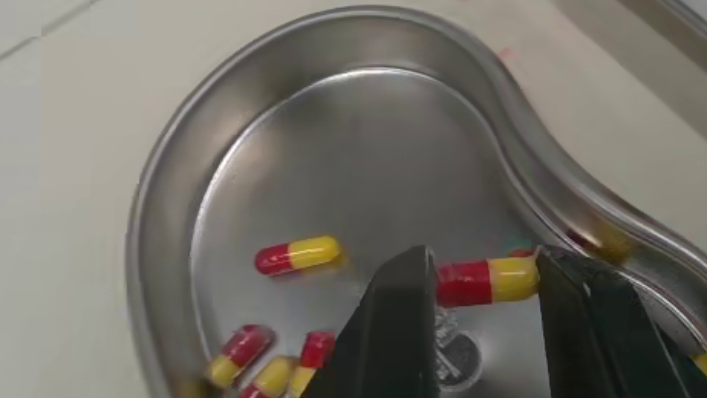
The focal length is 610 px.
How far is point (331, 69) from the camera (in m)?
0.191
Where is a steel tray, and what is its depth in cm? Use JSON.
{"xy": [369, 124], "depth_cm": 18.5}
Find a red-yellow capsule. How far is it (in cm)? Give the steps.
Position in the image: (308, 253)
Edges: (256, 264), (340, 246)
Size in the image = sqrt((340 - 256)^2 + (264 - 246)^2) = 86 px
Physical size: about 2.4 cm
Distance = focal length * physical size / size in the image = 610 * 2.4 / 86 = 17.0 cm
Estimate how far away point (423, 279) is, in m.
0.084
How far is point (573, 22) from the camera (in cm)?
19.1
